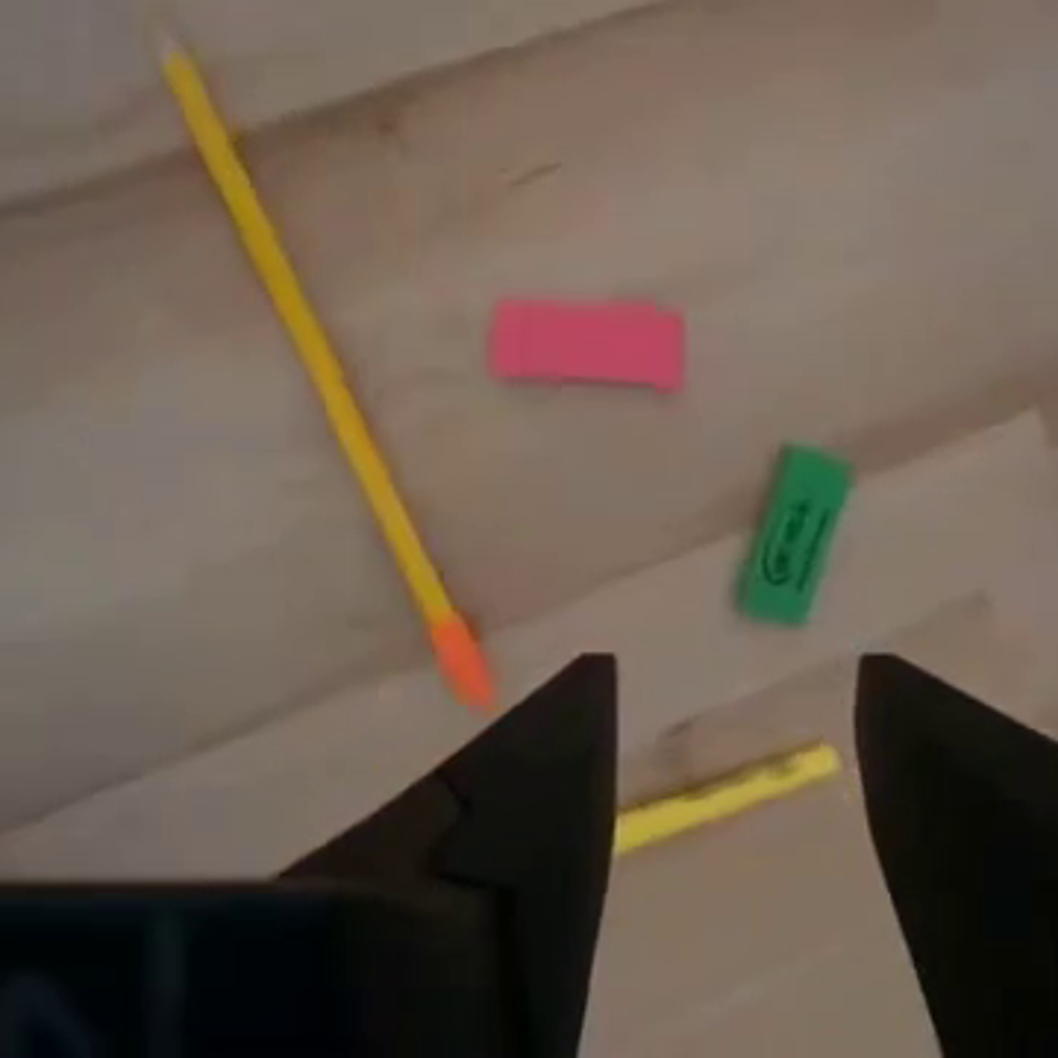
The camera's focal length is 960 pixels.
Q1. To swap the green eraser near column 783, row 574 and the pink eraser near column 568, row 342, which way should someone at the camera slide the green eraser near column 783, row 574, right or left?
A1. Left.

Q2. If the camera image is displayed rotated a half-turn, which side, right or left, would the green eraser near column 783, row 574 be on relative to the pink eraser near column 568, row 342?
A2. Left.

